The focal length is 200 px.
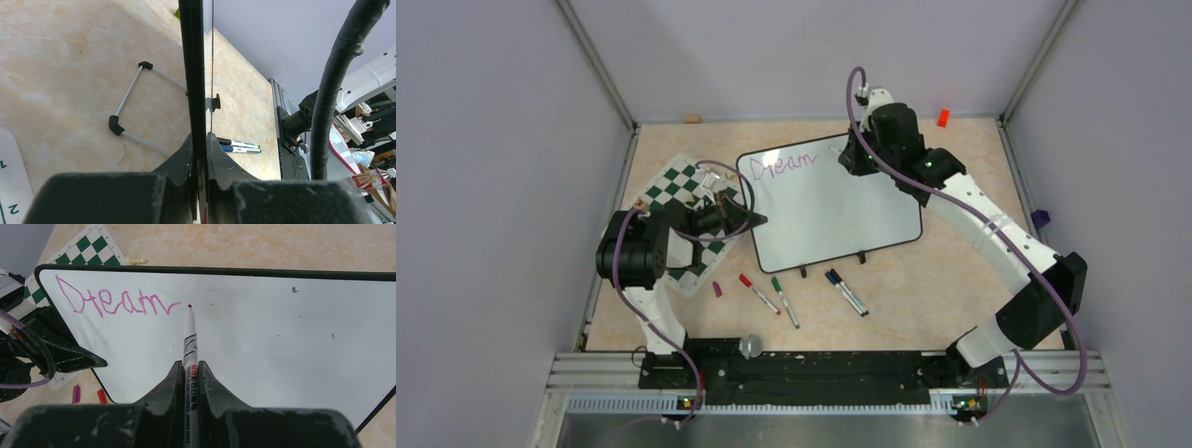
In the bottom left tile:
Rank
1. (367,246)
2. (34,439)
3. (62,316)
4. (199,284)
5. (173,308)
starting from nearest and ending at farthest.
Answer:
(34,439) → (199,284) → (173,308) → (62,316) → (367,246)

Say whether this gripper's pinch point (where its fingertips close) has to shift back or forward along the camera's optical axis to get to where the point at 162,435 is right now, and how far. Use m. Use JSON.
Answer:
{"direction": "back", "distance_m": 0.099}

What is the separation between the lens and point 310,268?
39.1cm

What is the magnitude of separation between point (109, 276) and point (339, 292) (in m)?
0.22

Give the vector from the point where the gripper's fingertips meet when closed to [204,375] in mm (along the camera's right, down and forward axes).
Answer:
(8, 0, -41)

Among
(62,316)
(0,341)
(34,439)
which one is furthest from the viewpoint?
(0,341)

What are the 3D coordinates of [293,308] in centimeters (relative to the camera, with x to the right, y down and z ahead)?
(9.0, -2.8, 19.0)

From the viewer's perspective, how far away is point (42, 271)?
0.769 ft

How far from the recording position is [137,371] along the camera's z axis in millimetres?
322

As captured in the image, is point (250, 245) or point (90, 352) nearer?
point (90, 352)

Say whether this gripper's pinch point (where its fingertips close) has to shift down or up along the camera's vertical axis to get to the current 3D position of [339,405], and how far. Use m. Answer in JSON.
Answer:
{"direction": "down", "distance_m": 0.069}

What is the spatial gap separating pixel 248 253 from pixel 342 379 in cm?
30.4

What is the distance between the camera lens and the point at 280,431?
3.2cm

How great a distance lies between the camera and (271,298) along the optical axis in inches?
7.47

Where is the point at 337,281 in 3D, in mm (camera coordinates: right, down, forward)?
(116, -47, 167)

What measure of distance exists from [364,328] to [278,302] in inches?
3.30

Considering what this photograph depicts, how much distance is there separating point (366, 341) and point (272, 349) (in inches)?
3.43

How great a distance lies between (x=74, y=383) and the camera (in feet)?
1.56

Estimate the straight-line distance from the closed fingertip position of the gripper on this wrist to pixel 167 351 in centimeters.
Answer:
13.2

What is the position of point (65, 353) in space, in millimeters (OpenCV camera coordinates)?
(-206, 25, 311)

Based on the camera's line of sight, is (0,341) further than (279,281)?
Yes

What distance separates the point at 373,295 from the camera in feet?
0.55

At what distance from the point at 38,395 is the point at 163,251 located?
468 millimetres

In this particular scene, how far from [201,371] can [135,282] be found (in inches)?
5.68

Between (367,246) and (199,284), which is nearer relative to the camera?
(199,284)

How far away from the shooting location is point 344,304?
177mm

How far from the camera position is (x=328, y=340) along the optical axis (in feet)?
0.67
